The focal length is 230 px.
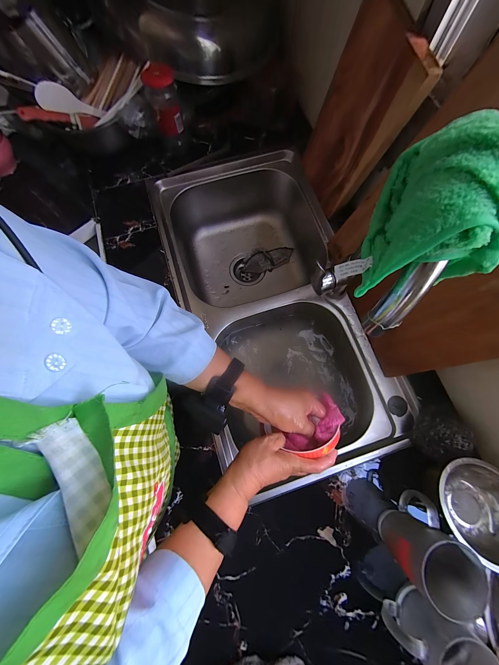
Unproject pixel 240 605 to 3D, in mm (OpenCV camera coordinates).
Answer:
(-15, 431, 370)

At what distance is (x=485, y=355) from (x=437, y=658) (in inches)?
15.17

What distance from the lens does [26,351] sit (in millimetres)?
149

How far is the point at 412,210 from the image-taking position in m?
0.169

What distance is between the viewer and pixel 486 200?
0.137 m

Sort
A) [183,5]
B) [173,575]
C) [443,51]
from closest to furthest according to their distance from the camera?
1. [173,575]
2. [443,51]
3. [183,5]

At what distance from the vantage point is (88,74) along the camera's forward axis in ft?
1.754

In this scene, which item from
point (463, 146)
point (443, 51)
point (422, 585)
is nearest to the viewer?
point (463, 146)

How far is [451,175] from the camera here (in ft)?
0.483

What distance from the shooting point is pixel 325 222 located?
0.555 m

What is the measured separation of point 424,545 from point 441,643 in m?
0.117

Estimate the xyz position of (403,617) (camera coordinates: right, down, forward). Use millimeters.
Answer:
(231, 428, 351)

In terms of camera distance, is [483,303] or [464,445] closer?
[483,303]

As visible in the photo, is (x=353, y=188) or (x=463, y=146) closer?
(x=463, y=146)

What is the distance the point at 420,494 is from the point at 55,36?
109.3cm

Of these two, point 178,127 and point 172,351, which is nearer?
point 172,351

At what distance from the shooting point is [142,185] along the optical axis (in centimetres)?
64.0

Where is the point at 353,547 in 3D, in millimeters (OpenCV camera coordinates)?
(206, 428, 466)

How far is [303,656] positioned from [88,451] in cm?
49.6

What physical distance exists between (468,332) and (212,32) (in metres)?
0.750

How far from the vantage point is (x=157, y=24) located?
46.2cm

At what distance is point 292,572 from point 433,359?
1.351 ft

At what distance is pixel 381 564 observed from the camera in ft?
1.428
